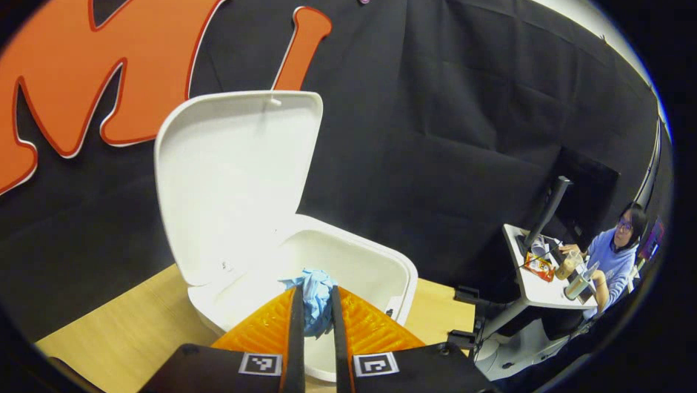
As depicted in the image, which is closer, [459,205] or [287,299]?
[287,299]

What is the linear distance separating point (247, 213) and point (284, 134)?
96 mm

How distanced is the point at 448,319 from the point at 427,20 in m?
1.201

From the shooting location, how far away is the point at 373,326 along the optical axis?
0.095 m

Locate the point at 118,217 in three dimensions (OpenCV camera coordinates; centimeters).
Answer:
(-34.6, 4.3, 23.3)

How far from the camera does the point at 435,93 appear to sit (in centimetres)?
81.7

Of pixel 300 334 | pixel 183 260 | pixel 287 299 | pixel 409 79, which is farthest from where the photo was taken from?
pixel 409 79

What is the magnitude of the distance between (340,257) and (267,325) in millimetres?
243

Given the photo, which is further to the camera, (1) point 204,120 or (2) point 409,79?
(2) point 409,79

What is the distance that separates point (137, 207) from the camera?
0.248 m

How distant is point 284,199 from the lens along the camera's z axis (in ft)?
0.920

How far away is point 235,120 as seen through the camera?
5.73 inches

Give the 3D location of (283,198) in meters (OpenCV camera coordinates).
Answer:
(-0.078, 0.003, 0.277)

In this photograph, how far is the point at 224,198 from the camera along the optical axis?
0.179m

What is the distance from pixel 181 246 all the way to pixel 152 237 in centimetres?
24.8

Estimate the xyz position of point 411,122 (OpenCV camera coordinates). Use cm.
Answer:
(25.7, -32.7, 88.0)

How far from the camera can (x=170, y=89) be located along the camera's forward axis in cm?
22.1

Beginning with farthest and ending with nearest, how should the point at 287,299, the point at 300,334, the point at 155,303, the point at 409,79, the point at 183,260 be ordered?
the point at 409,79, the point at 155,303, the point at 183,260, the point at 287,299, the point at 300,334

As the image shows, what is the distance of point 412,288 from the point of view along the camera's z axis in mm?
262

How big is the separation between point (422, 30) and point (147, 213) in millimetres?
1113

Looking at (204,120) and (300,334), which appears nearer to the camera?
(300,334)

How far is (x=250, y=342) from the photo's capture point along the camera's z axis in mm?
75

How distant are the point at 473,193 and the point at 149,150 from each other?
1062 mm
